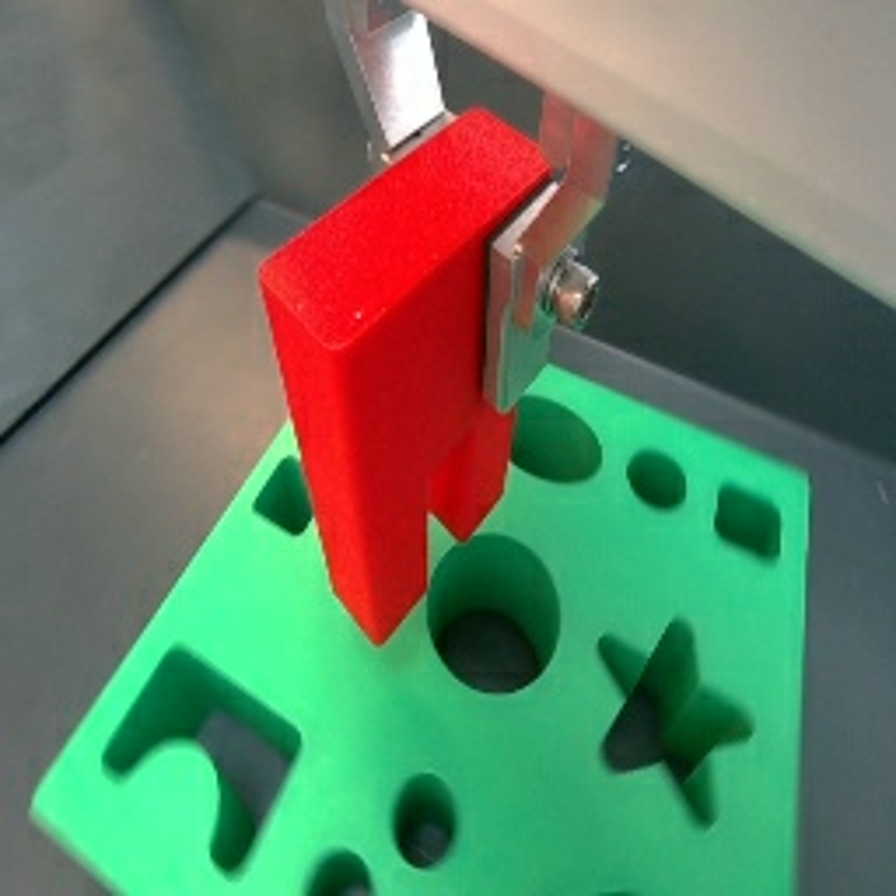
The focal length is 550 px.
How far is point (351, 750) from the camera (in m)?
0.189
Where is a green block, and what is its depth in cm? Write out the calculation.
Location: (628, 624)
Endpoints: (148, 631), (803, 631)
Apparent size = 803 - 148 = 655 px
True size ≈ 25.4 cm
Distance = focal length * true size / apparent size = 550 * 25.4 / 655 = 21.3 cm
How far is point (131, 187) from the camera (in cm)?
38.5
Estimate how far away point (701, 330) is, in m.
0.330
